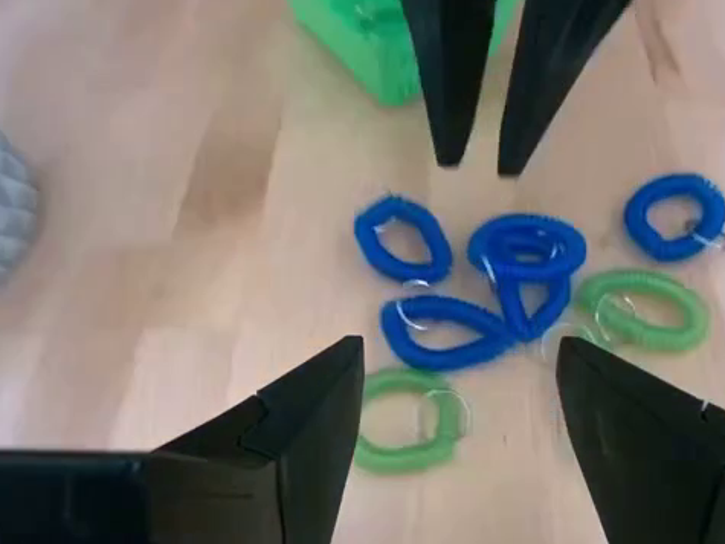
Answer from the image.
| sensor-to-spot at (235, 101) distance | 33 centimeters |
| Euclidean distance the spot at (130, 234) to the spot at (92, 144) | 8 centimeters |
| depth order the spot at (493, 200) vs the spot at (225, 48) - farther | the spot at (225, 48) |
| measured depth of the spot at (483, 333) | 23 centimeters |
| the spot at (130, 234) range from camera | 28 centimeters |
